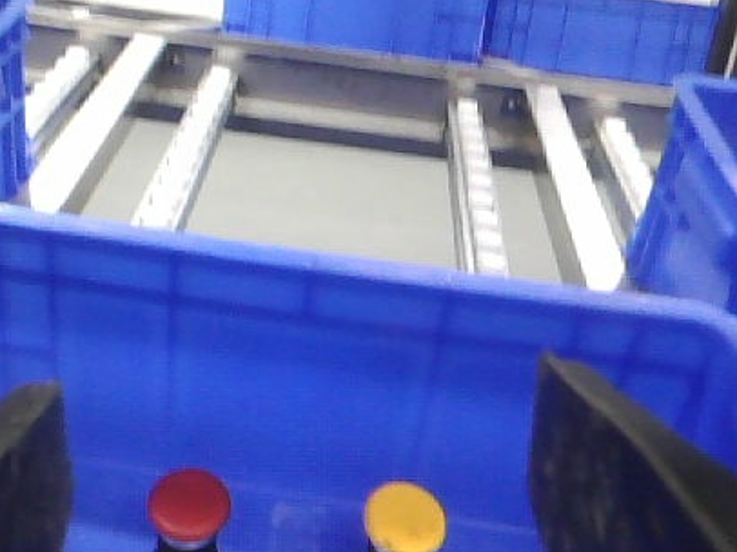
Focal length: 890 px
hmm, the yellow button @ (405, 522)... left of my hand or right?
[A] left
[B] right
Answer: B
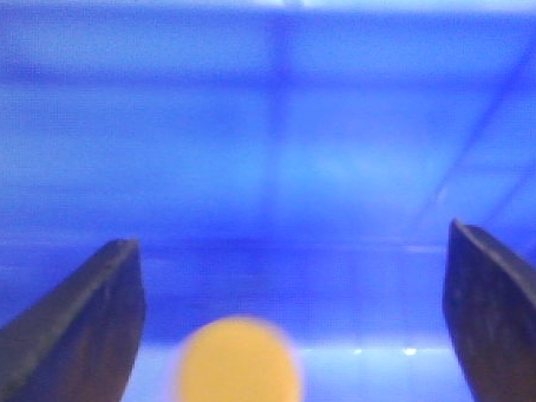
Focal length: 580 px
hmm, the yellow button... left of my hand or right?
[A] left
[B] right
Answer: A
